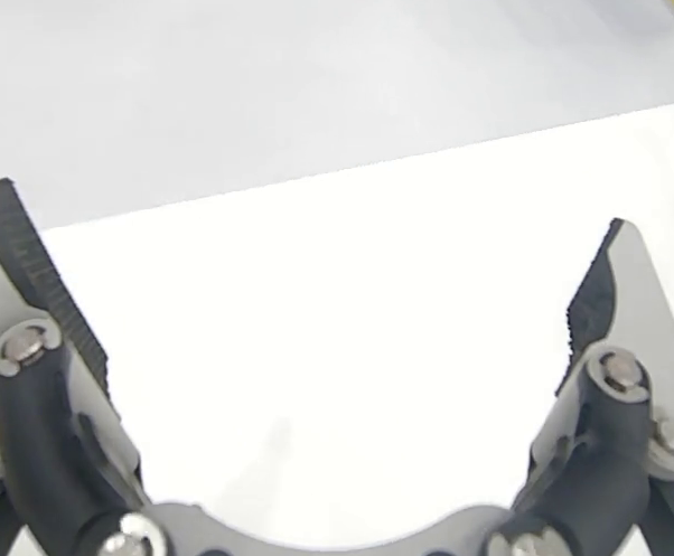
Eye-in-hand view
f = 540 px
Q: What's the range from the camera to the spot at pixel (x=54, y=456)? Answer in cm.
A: The spot at pixel (x=54, y=456) sits about 7.6 cm away.
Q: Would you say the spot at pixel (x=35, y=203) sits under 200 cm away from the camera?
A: yes
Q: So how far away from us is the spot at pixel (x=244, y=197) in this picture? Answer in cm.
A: It's roughly 34.8 cm from the lens.
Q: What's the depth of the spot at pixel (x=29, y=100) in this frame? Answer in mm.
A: Its depth is about 940 mm.
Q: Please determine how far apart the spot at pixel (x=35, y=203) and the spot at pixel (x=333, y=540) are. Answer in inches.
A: They're about 32.1 in apart.
